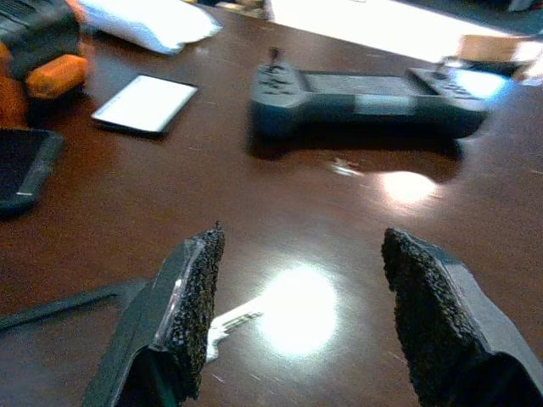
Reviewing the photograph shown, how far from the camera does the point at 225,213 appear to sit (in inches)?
9.82

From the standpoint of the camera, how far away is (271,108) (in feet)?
0.942

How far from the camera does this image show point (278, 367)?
0.163 meters

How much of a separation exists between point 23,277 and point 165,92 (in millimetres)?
249

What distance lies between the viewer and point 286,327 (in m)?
0.180

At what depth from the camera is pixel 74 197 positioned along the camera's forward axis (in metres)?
0.245

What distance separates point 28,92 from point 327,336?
28.8 centimetres

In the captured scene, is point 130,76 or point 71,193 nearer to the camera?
point 71,193

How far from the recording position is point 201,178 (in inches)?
11.01

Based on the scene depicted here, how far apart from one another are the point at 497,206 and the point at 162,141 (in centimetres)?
30.1

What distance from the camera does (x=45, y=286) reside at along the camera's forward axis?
0.185 metres

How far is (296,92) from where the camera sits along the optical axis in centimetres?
30.9

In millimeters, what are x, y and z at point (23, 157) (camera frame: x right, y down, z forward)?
(-185, -32, 254)

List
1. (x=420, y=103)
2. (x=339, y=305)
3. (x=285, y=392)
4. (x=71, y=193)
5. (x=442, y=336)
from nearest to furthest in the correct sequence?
(x=442, y=336), (x=285, y=392), (x=339, y=305), (x=71, y=193), (x=420, y=103)

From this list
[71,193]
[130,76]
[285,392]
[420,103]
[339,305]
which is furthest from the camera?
[130,76]

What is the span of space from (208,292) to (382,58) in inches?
24.27

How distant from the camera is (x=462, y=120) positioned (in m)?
0.322

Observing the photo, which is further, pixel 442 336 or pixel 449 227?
pixel 449 227

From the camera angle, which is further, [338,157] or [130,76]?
[130,76]

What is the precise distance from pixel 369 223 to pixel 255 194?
0.089m

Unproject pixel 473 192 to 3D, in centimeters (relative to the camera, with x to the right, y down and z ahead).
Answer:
(17.7, -0.6, 30.0)

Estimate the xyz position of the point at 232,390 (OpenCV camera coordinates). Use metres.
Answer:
(-0.018, 0.085, 0.152)

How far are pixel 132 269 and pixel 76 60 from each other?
0.712 ft
